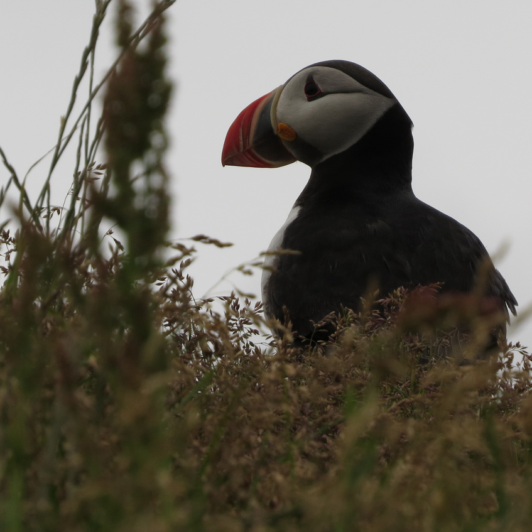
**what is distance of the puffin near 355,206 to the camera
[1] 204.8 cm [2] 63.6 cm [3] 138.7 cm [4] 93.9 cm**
2

